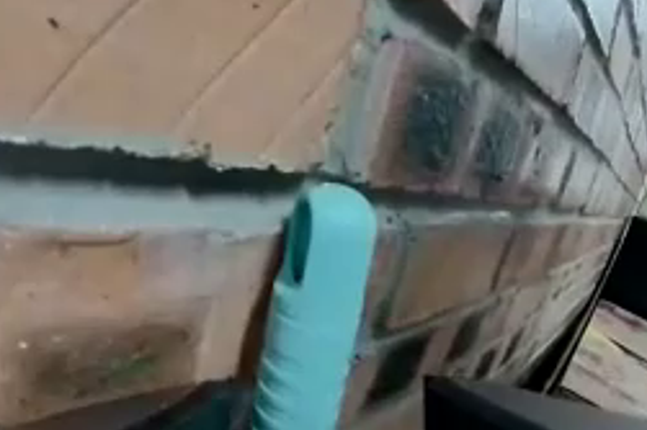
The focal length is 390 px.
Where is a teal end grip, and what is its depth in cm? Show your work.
Location: (320, 281)
Edges: (263, 347), (349, 365)
Size in pixels = √((349 − 263)² + (365 − 347)²) = 88 px
True size ≈ 2.2 cm
Depth = focal length × true size ÷ size in pixels = 390 × 2.2 ÷ 88 = 9.8 cm
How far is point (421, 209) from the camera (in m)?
0.144
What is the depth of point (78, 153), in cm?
6.1
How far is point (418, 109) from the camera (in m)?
0.121
